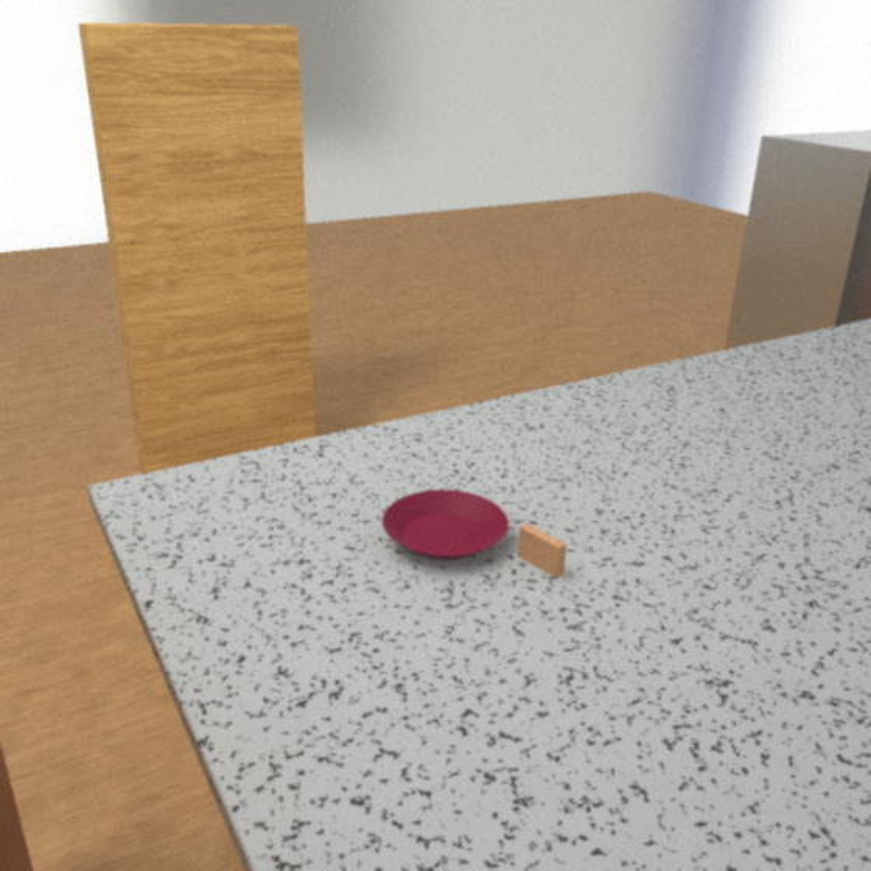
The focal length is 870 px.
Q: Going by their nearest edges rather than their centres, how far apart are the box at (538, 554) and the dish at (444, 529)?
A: 1.7 cm
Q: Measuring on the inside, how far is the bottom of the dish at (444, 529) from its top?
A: 2.0 cm
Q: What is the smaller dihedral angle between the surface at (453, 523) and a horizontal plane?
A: 1 deg
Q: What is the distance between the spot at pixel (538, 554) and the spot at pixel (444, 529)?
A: 12.7 cm
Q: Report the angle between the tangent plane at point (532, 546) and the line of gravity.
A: 0 deg
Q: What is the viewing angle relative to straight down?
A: 64 deg
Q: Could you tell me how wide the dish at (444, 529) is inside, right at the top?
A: 14.2 cm
